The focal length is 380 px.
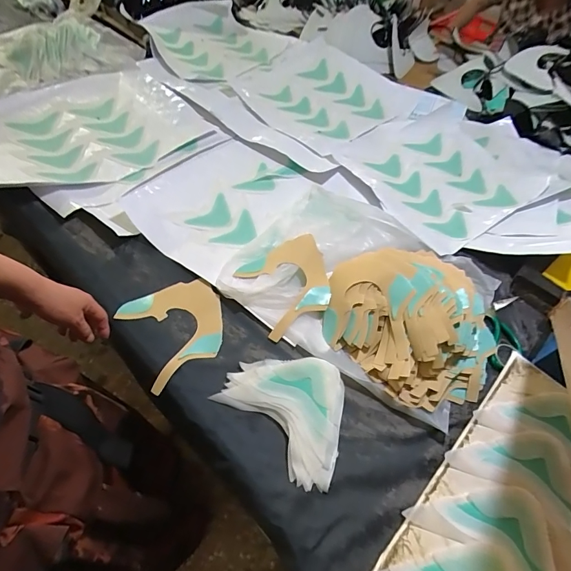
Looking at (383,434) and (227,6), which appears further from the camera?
(227,6)

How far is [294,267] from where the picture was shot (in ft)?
2.331

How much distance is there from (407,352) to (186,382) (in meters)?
0.361

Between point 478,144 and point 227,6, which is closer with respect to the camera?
point 478,144

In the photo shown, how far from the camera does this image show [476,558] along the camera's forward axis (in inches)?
15.73

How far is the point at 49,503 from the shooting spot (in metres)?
0.358

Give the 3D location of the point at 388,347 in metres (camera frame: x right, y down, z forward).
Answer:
(0.172, 0.104, 0.631)

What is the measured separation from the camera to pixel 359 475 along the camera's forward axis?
0.547m

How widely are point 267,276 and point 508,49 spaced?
1089 mm

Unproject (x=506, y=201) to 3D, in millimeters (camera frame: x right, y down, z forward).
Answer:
(516, -197, 881)

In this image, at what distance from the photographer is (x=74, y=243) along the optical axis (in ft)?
2.445

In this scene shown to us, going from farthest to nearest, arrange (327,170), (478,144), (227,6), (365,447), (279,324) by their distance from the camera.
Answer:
(227,6) → (478,144) → (327,170) → (279,324) → (365,447)

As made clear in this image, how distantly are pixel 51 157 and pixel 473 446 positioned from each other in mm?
1019

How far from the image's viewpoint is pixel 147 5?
133.2cm

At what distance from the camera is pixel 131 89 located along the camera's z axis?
1038 millimetres

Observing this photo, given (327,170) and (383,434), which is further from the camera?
(327,170)

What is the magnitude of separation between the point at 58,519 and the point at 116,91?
1.055 meters

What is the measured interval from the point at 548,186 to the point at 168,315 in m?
0.881

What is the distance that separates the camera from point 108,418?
1.530ft

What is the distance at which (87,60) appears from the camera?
1101 millimetres

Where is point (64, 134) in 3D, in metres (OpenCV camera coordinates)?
(-0.550, -0.376, 0.941)

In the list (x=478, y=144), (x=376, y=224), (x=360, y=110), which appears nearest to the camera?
(x=376, y=224)

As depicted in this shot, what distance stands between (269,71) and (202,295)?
0.895 m
